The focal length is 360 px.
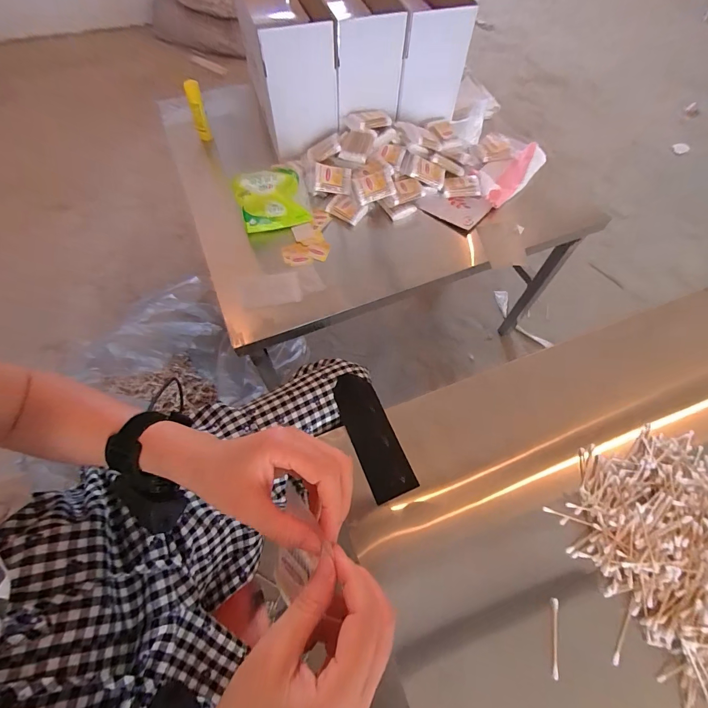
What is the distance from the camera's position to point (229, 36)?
198.6 cm

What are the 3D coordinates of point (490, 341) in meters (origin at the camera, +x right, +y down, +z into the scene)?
(0.448, -0.040, 1.168)

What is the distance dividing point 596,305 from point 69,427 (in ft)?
4.916

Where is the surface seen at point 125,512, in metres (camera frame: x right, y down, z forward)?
(-0.241, 0.167, 0.376)

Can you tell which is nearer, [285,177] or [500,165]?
[285,177]

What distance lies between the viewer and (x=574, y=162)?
1.596m

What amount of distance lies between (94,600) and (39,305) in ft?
4.659

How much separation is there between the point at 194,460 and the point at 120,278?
1.333 m

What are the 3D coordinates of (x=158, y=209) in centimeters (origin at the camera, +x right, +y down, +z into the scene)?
(-83.6, -61.7, 152.1)

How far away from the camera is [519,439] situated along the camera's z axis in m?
0.669

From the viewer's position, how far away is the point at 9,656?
0.855ft

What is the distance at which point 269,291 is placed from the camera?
2.030 feet

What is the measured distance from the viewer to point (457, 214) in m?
0.727

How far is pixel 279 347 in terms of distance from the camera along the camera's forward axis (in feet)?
3.254

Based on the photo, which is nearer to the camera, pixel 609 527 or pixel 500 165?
pixel 609 527

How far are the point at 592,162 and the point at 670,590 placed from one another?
1764 mm

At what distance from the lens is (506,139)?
84.0 centimetres

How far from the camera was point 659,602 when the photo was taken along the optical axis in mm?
400

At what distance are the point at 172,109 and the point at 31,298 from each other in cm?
95.8

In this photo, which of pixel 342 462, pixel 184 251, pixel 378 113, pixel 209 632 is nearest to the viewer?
pixel 342 462

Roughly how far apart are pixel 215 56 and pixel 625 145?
7.320 feet

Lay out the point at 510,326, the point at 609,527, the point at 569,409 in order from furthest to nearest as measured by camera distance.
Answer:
the point at 510,326 → the point at 569,409 → the point at 609,527

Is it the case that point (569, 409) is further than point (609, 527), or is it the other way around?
point (569, 409)
